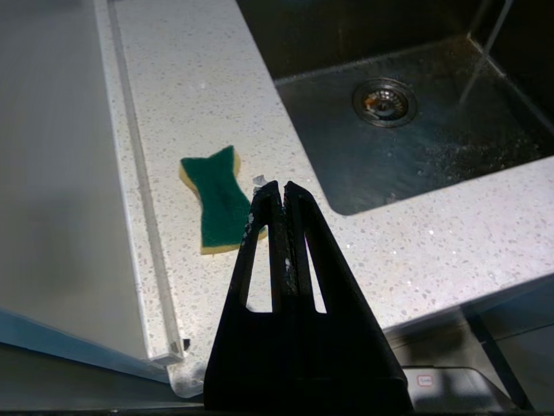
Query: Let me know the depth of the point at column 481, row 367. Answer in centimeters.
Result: About 110.2 cm
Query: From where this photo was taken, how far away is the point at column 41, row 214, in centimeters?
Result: About 18.2 cm
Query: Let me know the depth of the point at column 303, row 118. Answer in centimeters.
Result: About 69.9 cm
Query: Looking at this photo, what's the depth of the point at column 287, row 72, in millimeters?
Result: About 732 mm
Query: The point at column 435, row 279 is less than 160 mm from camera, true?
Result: No
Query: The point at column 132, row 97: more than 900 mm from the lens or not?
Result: No
